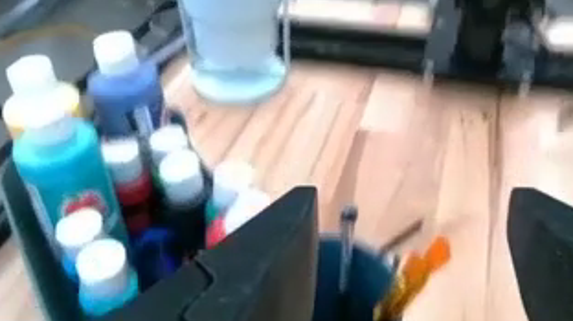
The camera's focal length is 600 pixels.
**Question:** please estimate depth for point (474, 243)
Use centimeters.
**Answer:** 48.5 centimeters

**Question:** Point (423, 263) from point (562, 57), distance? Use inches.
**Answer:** 19.1 inches

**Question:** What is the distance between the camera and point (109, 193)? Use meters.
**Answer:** 0.421 meters

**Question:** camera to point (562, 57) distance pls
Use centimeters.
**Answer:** 65.3 centimeters

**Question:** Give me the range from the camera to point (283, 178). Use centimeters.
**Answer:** 56.4 centimeters

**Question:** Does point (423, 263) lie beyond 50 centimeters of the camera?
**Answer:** nope

